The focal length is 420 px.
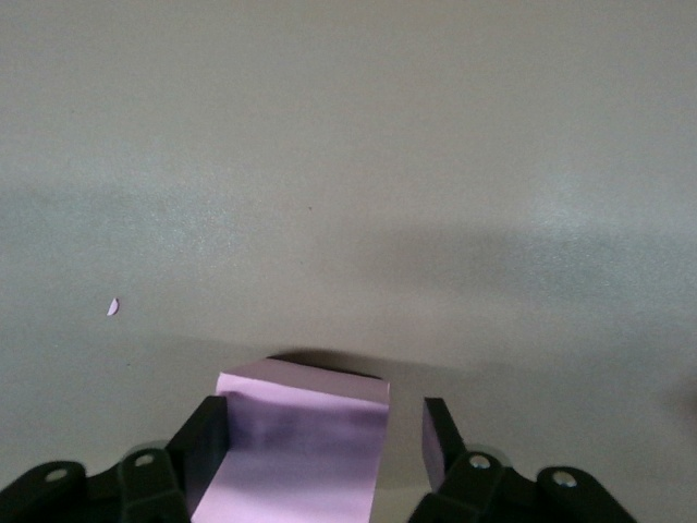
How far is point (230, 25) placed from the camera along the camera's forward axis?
0.203 m

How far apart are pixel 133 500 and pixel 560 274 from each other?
0.642ft

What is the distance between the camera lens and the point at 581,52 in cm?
20.0

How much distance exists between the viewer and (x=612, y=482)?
0.699 feet

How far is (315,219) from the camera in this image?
0.207 metres

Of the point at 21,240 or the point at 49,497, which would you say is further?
the point at 21,240

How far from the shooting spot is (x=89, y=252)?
210 millimetres

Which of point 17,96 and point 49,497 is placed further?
point 17,96

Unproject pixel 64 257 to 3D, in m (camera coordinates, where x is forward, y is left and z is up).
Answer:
(0.211, 0.145, 0.004)

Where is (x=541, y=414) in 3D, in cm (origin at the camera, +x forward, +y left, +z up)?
(21.1, -9.6, -7.5)

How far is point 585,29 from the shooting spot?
0.654ft

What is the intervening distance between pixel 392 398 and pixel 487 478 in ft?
0.361

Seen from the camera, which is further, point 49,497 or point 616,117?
point 616,117

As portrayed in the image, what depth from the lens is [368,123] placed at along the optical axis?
0.204 metres

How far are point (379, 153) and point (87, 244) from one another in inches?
6.00

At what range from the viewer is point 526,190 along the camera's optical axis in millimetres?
205

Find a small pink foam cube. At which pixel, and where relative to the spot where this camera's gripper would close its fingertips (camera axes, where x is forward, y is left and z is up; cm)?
(306, 441), offset (-1.2, 0.6, -0.1)

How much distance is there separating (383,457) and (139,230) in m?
0.167
